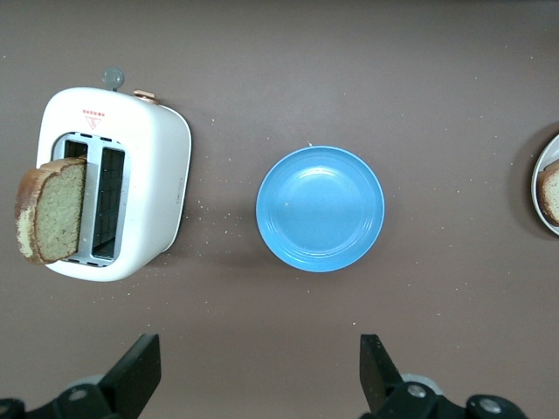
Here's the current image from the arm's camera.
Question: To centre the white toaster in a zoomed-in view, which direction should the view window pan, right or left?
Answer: Left.

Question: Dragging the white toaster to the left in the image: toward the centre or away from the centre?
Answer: Away from the centre.

